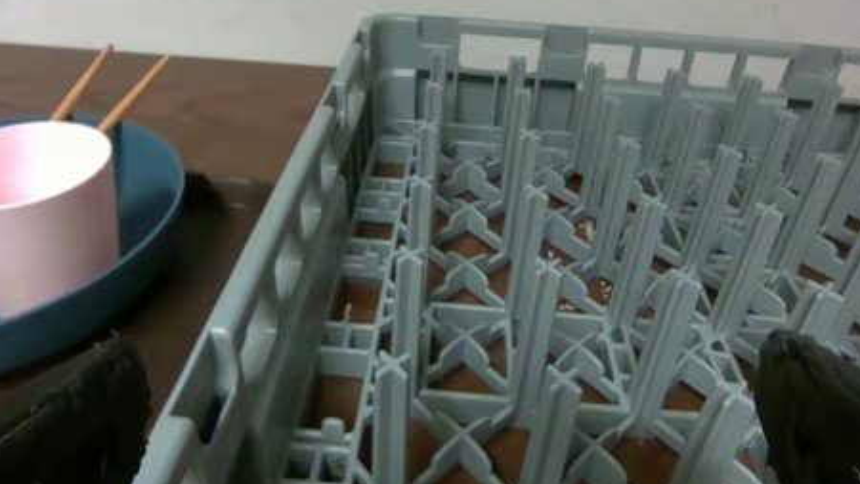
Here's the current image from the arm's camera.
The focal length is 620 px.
- From the camera's view, is it false that the pale pink cup is to the right of the gripper?
= yes
- Turning the photo 90 degrees so its left edge becomes the bottom, would the pale pink cup be above or below the gripper?
= below
